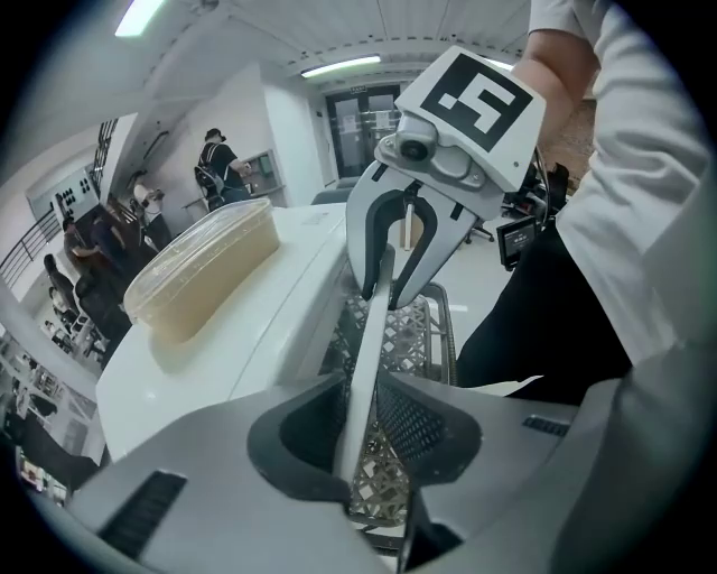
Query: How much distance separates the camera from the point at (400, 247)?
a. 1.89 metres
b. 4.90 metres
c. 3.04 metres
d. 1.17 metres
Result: a. 1.89 metres
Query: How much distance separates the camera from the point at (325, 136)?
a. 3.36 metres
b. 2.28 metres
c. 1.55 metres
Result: a. 3.36 metres
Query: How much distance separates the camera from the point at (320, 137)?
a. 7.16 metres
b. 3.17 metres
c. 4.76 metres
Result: b. 3.17 metres
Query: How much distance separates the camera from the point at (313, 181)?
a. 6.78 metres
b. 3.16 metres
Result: b. 3.16 metres
